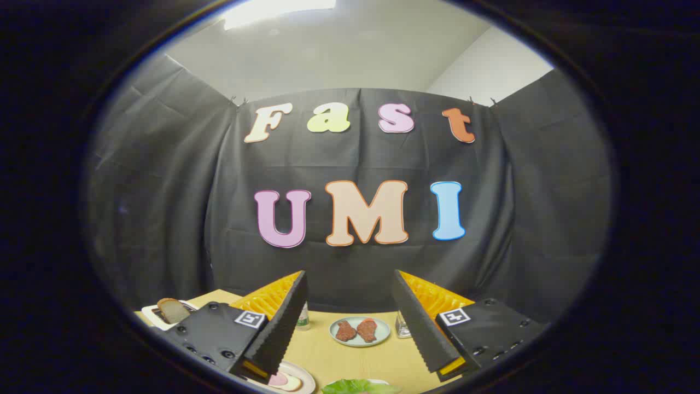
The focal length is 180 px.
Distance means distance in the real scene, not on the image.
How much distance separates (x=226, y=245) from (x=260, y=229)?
251 mm

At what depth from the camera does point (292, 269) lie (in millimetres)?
736

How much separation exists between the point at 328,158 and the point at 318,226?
362 mm

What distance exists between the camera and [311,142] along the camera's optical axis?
0.837 m

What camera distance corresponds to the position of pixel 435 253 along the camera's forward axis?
71.8 cm

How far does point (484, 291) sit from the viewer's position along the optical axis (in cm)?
65.3

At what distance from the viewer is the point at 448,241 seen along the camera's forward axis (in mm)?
724

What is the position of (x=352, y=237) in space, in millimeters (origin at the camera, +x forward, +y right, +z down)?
(745, -10, 160)

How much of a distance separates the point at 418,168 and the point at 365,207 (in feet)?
1.083

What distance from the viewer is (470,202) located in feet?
2.472

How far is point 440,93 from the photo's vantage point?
1.319m

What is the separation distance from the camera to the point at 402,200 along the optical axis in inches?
30.27

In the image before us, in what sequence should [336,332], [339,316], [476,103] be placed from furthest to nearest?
[476,103]
[339,316]
[336,332]

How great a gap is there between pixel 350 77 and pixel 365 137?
1.234 m

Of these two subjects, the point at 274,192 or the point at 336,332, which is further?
the point at 274,192

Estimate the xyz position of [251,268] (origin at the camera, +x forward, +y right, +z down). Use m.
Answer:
(0.732, -0.513, 0.370)

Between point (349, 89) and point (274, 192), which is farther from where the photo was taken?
point (349, 89)

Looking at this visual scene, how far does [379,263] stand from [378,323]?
0.988 ft

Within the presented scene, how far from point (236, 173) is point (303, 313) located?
0.854m

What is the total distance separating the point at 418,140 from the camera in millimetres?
816

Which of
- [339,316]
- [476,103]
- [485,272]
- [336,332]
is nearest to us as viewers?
[336,332]

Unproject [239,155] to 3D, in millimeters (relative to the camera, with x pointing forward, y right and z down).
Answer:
(840, -659, -318)

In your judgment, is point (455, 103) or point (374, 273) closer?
point (374, 273)
